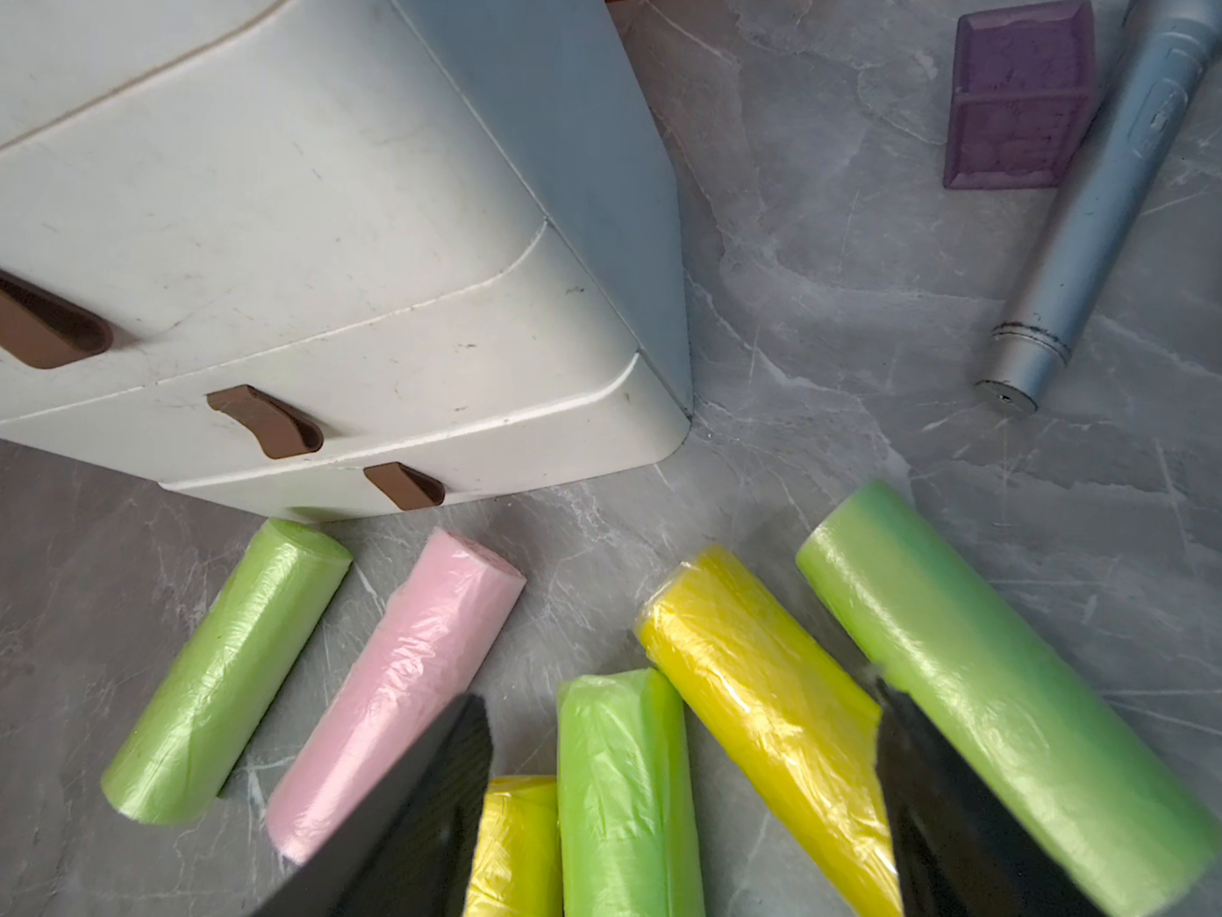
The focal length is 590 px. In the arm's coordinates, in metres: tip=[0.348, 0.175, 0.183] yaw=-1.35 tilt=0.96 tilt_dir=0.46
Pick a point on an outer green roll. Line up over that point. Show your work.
Outer green roll: at (627, 798)
Where the gripper would land: (794, 715)
Offset right in the picture: about -0.061 m
Offset up in the picture: about -0.025 m
Picture right, in the arm's axes = (cos(yaw), sin(yaw)) = (cos(-1.35), sin(-1.35)) = (0.219, -0.976)
Picture up, in the arm's axes = (-sin(yaw), cos(yaw)) = (0.976, 0.219)
Move = offset right * picture right + offset up * picture up = -0.061 * (0.219, -0.976) + (-0.025) * (0.976, 0.219) = (-0.038, 0.054) m
Target = tip + move = (0.348, 0.175) + (-0.038, 0.054) = (0.310, 0.229) m
Distance to move = sqrt((-0.038)^2 + 0.054^2) = 0.066 m
Lined up to begin with (within 0.02 m)? 0.066 >= 0.02, so no
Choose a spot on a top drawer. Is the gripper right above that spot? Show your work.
Top drawer: at (288, 190)
Where the gripper would land: (794, 715)
Offset right in the picture: about -0.086 m
Offset up in the picture: about 0.101 m
Picture right, in the arm's axes = (cos(yaw), sin(yaw)) = (cos(-1.35), sin(-1.35)) = (0.219, -0.976)
Picture up, in the arm's axes = (-sin(yaw), cos(yaw)) = (0.976, 0.219)
Move = offset right * picture right + offset up * picture up = -0.086 * (0.219, -0.976) + 0.101 * (0.976, 0.219) = (0.080, 0.106) m
Target = tip + move = (0.348, 0.175) + (0.080, 0.106) = (0.428, 0.281) m
Distance to move = sqrt(0.080^2 + 0.106^2) = 0.133 m
Lined up (within 0.02 m)? 0.133 >= 0.02, so no
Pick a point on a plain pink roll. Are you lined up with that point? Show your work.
Plain pink roll: at (446, 611)
Where the gripper would land: (794, 715)
Offset right in the picture: about -0.151 m
Offset up in the picture: about 0.036 m
Picture right, in the arm's axes = (cos(yaw), sin(yaw)) = (cos(-1.35), sin(-1.35)) = (0.219, -0.976)
Picture up, in the arm's axes = (-sin(yaw), cos(yaw)) = (0.976, 0.219)
Move = offset right * picture right + offset up * picture up = -0.151 * (0.219, -0.976) + 0.036 * (0.976, 0.219) = (0.002, 0.155) m
Target = tip + move = (0.348, 0.175) + (0.002, 0.155) = (0.350, 0.330) m
Distance to move = sqrt(0.002^2 + 0.155^2) = 0.155 m
Lined up (within 0.02 m)? 0.155 >= 0.02, so no
